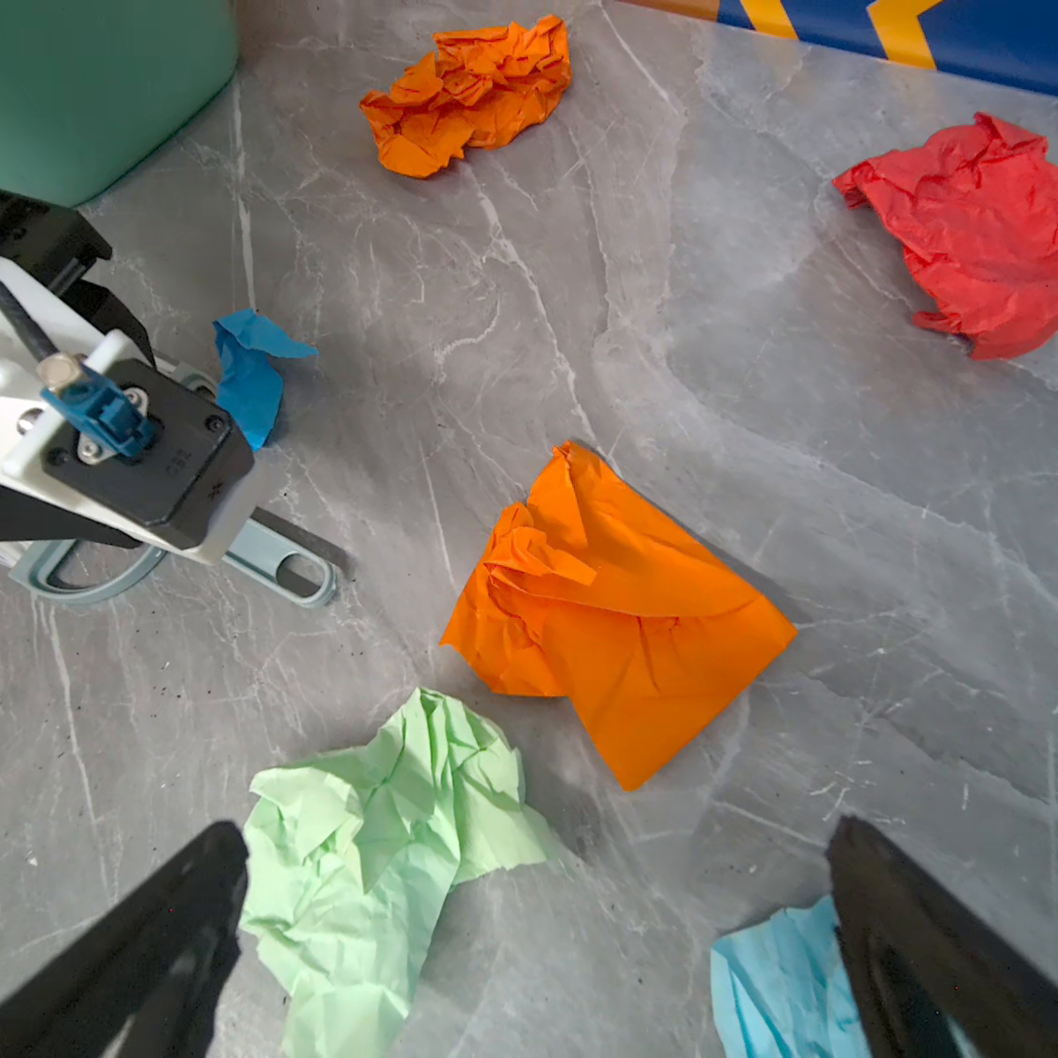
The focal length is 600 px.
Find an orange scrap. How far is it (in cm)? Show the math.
Location: (482, 85)
Opposite edges: (373, 129), (567, 50)
Size in pixels = sqrt((567 - 373)^2 + (129 - 50)^2) = 209 px
Actual size ≈ 11.3 cm
Distance = focal length * actual size / size in pixels = 600 * 11.3 / 209 = 32.4 cm
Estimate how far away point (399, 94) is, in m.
0.325
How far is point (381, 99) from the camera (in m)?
0.324
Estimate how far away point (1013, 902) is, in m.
0.178
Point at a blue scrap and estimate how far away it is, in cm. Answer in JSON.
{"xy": [253, 339], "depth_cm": 26.5}
